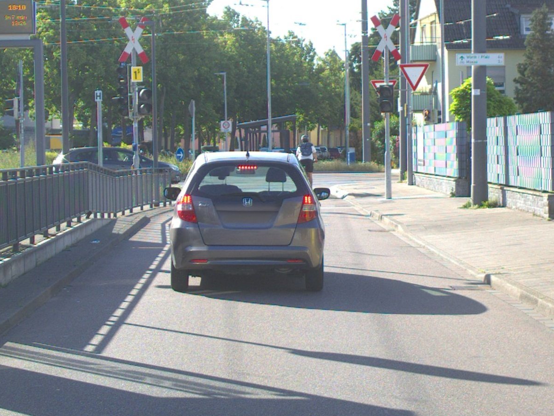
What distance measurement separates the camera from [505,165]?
116 ft

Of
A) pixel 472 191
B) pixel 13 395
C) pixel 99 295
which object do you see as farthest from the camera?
pixel 472 191

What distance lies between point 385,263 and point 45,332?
8988 mm

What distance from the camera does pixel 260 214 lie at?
16385mm

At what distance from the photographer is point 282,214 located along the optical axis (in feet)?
53.7

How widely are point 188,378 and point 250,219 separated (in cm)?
567

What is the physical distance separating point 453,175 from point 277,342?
3164 centimetres

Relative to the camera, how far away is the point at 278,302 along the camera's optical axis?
636 inches

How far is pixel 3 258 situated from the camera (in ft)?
56.0

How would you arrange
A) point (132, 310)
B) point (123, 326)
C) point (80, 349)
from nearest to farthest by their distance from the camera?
1. point (80, 349)
2. point (123, 326)
3. point (132, 310)

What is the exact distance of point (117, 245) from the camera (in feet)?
76.4

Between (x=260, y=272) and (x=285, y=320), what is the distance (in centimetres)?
203

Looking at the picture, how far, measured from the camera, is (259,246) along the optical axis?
16.3 m

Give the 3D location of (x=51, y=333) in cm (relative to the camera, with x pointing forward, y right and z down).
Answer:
(1340, -190, 105)

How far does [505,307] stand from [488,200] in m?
17.8

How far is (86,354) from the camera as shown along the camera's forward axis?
12.0m

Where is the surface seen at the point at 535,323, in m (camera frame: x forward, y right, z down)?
(14.51, 2.34, 1.04)

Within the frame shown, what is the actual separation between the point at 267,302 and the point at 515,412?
22.1 feet

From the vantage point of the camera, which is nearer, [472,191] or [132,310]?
[132,310]

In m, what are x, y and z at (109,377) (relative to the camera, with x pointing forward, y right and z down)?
(10.79, -1.13, 1.14)

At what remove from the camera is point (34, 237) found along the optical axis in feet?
62.0

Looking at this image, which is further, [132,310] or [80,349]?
[132,310]

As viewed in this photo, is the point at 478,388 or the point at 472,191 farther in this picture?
the point at 472,191
